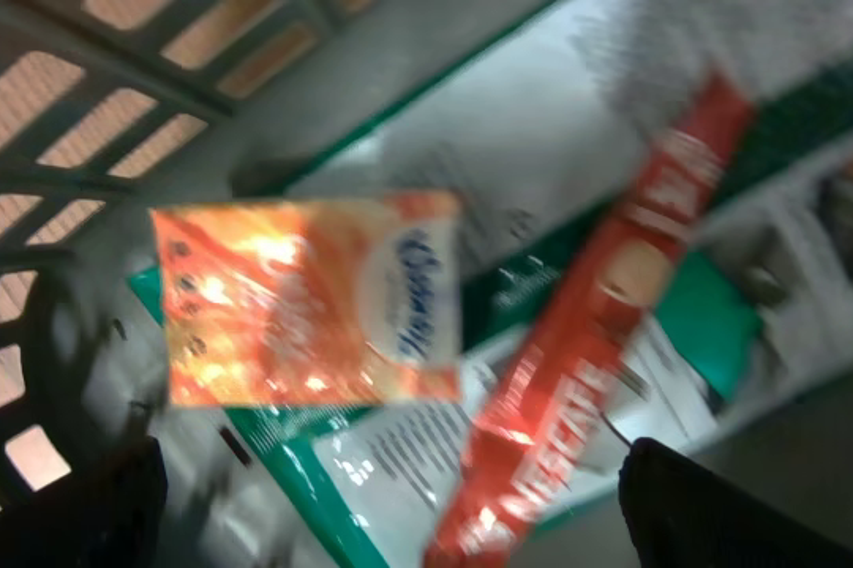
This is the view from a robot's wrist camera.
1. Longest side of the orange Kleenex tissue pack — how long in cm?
Around 7 centimetres
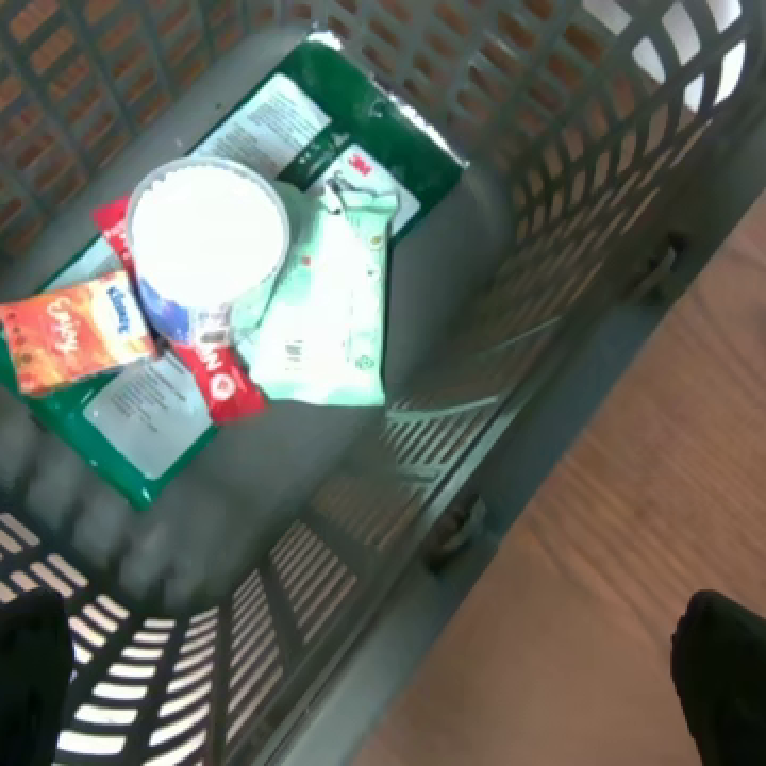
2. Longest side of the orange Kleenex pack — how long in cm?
Around 7 centimetres
